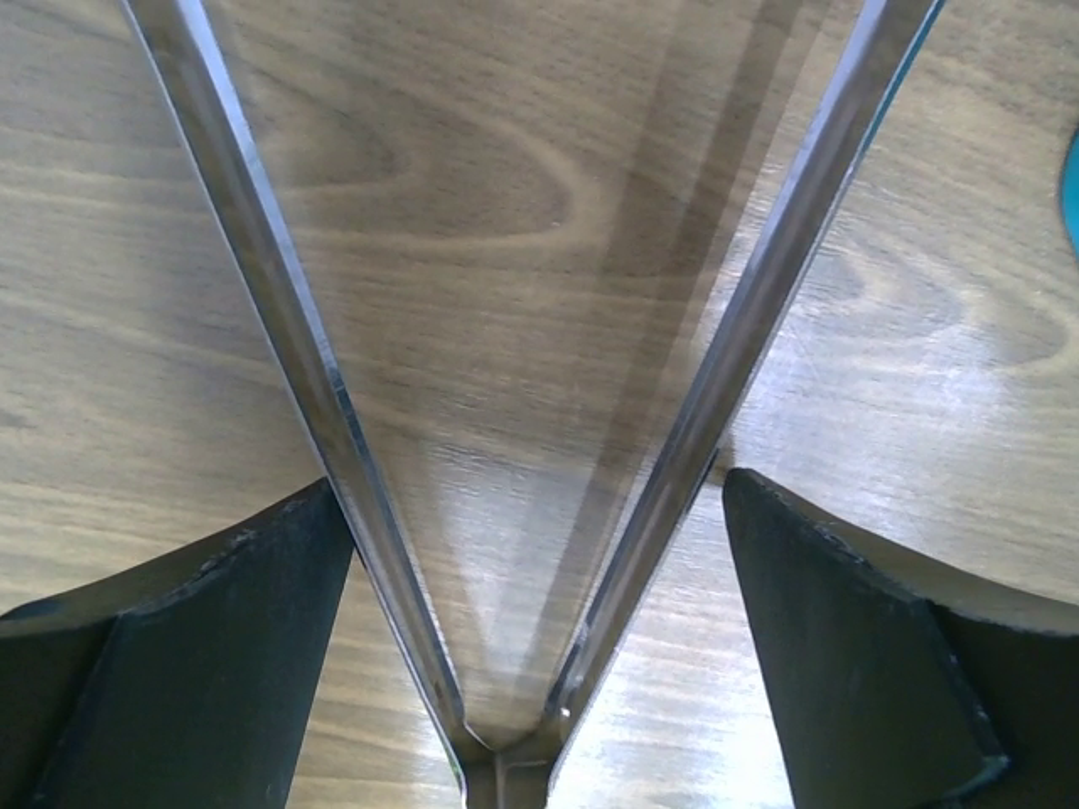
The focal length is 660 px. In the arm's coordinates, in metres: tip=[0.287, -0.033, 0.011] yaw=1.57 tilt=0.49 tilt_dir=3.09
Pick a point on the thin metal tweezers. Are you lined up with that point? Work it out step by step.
Thin metal tweezers: pixel (511, 776)
Where the gripper would land: (536, 475)
Gap right in the picture ~ -0.009 m
Gap up in the picture ~ -0.100 m
Picture right, in the arm's axes = (cos(yaw), sin(yaw)) = (cos(1.57), sin(1.57)) = (0.001, 1.000)
Picture up, in the arm's axes = (-sin(yaw), cos(yaw)) = (-1.000, 0.001)
Move = gap right * picture right + gap up * picture up = -0.009 * (0.001, 1.000) + (-0.100) * (-1.000, 0.001) = (0.100, -0.009) m
Target = tip + move = (0.287, -0.033) + (0.100, -0.009) = (0.387, -0.042) m
Distance to move = sqrt(0.100**2 + (-0.009)**2) = 0.100 m
Lined up (within 0.02 m)? 0.100 >= 0.02, so no
